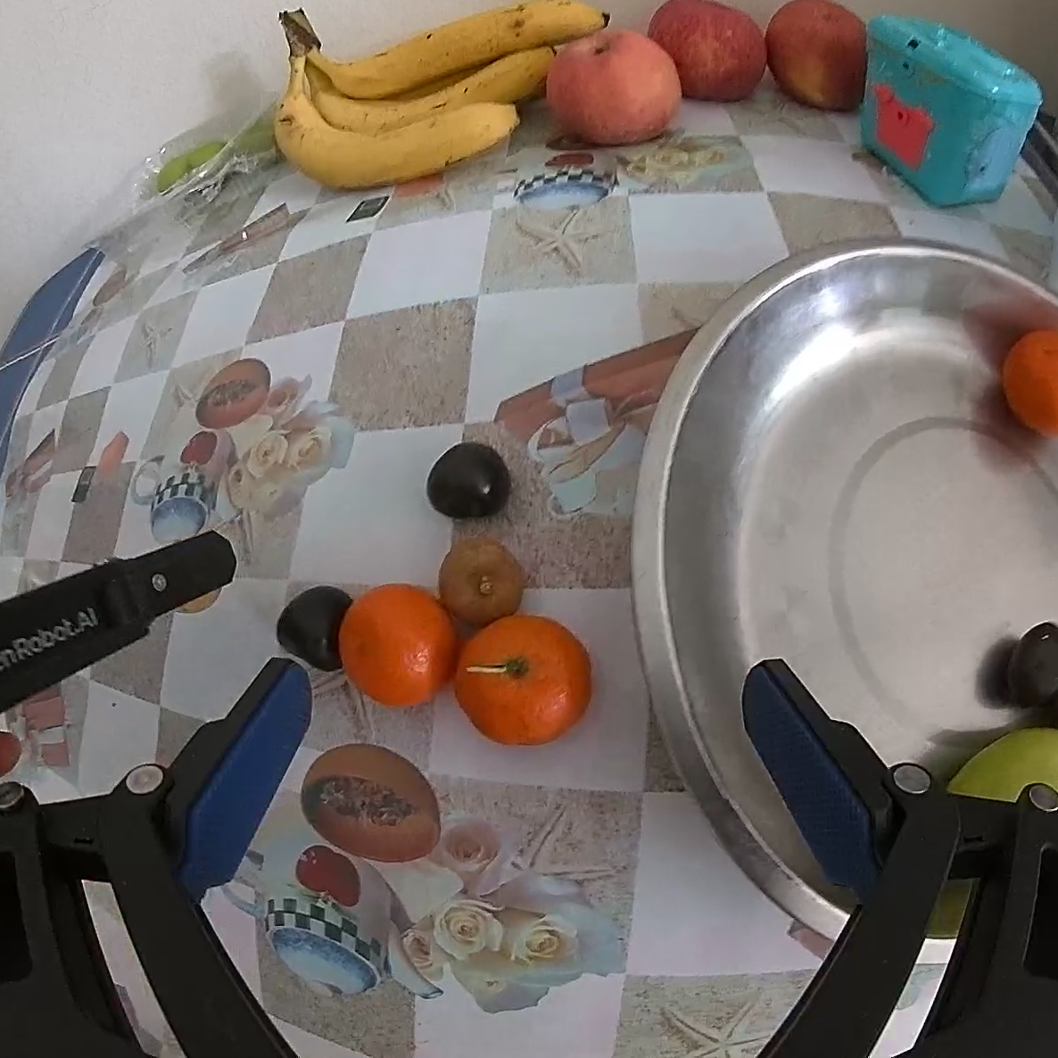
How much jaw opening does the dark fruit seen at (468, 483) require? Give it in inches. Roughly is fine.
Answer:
1 inch
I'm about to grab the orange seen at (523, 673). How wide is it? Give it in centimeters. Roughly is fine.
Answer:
4 centimeters
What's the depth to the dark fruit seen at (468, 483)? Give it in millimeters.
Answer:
170 millimeters
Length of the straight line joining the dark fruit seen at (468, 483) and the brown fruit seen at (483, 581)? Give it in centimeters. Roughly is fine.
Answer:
3 centimeters
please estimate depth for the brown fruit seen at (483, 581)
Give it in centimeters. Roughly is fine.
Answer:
15 centimeters
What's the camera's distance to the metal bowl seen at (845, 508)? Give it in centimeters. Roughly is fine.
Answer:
15 centimeters
